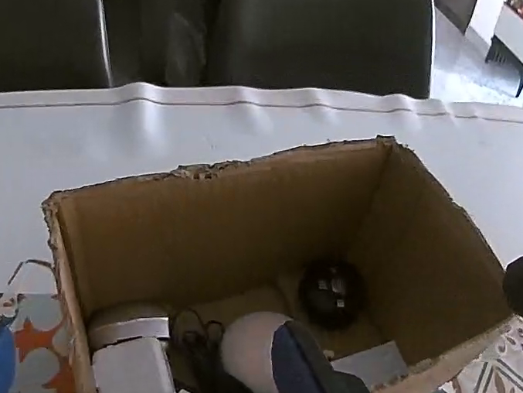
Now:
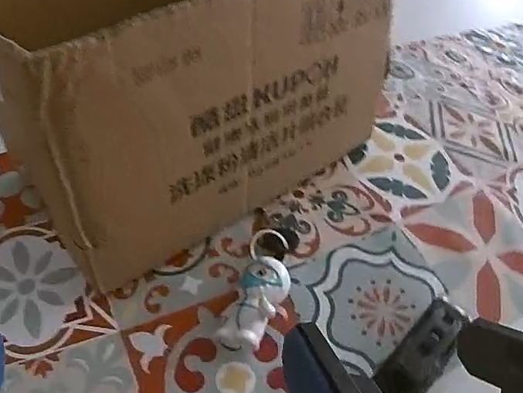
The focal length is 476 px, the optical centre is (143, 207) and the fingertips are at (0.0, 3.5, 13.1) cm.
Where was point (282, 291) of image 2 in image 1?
out of view
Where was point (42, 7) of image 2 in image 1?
[147, 234]
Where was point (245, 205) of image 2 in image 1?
out of view
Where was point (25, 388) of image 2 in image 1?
out of view
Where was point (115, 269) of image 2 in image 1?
out of view
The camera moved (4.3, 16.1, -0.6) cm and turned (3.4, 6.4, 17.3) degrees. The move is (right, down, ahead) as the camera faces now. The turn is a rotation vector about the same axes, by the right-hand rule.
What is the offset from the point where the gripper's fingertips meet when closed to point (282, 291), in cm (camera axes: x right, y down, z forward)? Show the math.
In image 1: out of view, so can't triangulate
Depth by eye ≈ 23.6 cm
Right of the camera ≈ 7.2 cm
Down from the camera ≈ 4.3 cm
Offset = (right, down, depth) - fingertips = (7.2, 4.3, 23.6) - (0.0, 3.5, 13.1) = (7.2, 0.8, 10.5) cm
Between the fingers? no
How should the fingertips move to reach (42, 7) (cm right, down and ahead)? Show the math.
In image 1: (147, 234)
Lens distortion: large, but it has little effect on this depth
Corrected for the turn = (147, 234) rotated by (-3.4, -6.4, -17.3) degrees = (107, 268)
Parallax in y = 268 - 7 = 261 px
Pixels from centre = 268 - 207 = 61 px
Depth = (focal length · move down - pixels from centre · move ahead) / parallax = (476 · 16.1 - 61 · (-0.6)) / 261 = (7663.6 - (-36.6)) / 261 = 7700.2 / 261 = 29.5 cm
Right of the camera ≈ -6.8 cm
Down from the camera ≈ -13.4 cm
Offset = (right, down, depth) - fingertips = (-6.8, -13.4, 29.5) - (0.0, 3.5, 13.1) = (-6.8, -16.9, 16.4) cm
Between the fingers? no
